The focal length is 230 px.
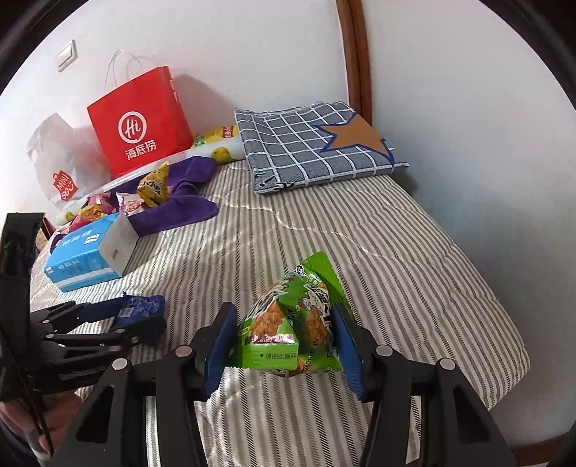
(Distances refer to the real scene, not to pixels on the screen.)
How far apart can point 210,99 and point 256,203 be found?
40.5 centimetres

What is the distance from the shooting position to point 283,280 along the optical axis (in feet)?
0.393

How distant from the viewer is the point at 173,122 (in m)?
0.419

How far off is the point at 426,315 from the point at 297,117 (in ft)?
1.561

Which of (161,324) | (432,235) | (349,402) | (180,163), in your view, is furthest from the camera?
(180,163)

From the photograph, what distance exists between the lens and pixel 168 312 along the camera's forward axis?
7.25 inches

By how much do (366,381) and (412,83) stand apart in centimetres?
49.3

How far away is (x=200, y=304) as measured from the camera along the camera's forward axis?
188mm

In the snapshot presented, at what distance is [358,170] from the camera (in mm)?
328

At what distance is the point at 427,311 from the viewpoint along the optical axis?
0.156 meters

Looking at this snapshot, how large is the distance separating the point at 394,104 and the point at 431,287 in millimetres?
440

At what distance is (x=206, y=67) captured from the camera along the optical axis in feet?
1.430

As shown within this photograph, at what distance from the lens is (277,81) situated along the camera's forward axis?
0.501 metres

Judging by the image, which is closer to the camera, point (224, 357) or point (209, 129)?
point (224, 357)

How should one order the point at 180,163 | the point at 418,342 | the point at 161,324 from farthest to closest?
1. the point at 180,163
2. the point at 161,324
3. the point at 418,342

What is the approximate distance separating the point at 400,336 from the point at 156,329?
0.198m

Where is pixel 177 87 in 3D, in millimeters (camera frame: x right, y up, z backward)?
(-288, 399, -454)

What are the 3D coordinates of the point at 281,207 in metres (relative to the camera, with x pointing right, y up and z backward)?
(-0.008, 0.034, -0.299)

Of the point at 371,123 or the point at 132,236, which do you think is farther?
the point at 371,123

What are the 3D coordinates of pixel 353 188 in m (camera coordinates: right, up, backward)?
(0.098, 0.069, -0.325)

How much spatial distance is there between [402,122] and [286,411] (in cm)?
54.0

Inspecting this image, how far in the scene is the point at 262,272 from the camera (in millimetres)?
212
